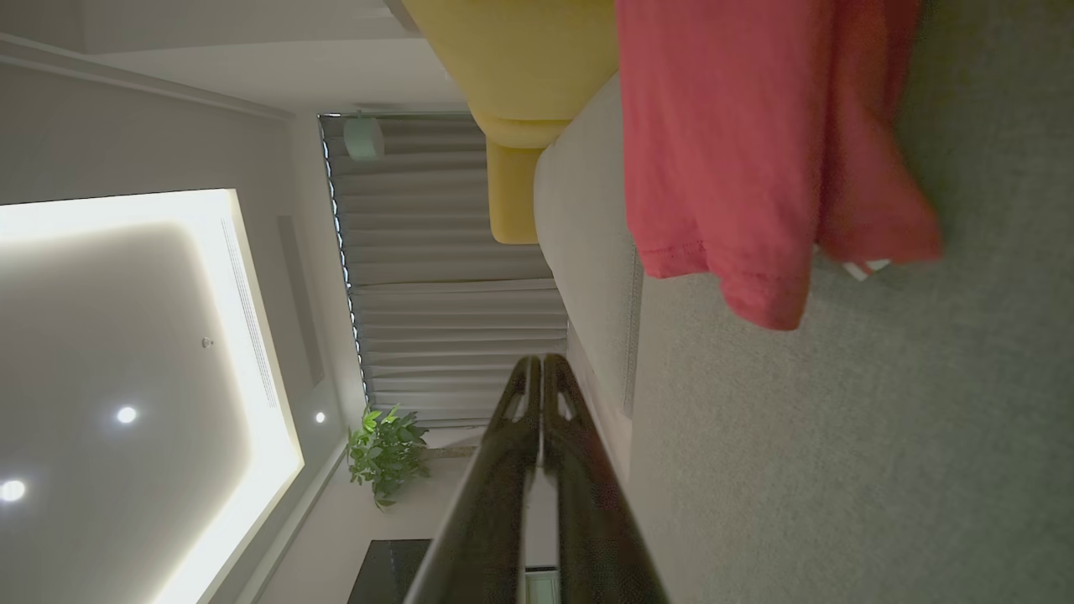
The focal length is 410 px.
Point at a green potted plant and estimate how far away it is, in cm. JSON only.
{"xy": [386, 445], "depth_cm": 338.9}
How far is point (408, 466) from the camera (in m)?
3.507
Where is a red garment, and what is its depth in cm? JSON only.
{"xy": [762, 80], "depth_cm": 12.1}
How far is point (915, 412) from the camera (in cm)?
11.8
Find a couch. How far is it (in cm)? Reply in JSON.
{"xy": [852, 454], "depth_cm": 14.1}
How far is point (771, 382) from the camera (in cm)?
18.2
